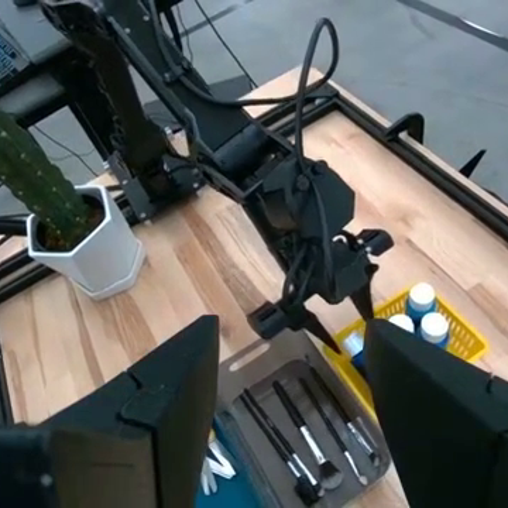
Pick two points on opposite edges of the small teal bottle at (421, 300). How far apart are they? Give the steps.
True size ≈ 4.0 cm
Opposite edges: (407, 314), (434, 289)
Size in the image = √((434 − 407)² + (314 − 289)²) = 37 px
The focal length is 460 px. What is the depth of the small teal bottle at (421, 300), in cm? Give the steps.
Distance = focal length × true size / size in the image = 460 × 4.0 / 37 = 49.7 cm
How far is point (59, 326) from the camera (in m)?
0.74
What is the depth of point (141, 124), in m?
0.70
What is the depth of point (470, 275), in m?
0.62
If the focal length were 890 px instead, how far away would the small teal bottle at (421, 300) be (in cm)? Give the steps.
Distance = focal length × true size / size in the image = 890 × 4.0 / 37 = 96.2 cm
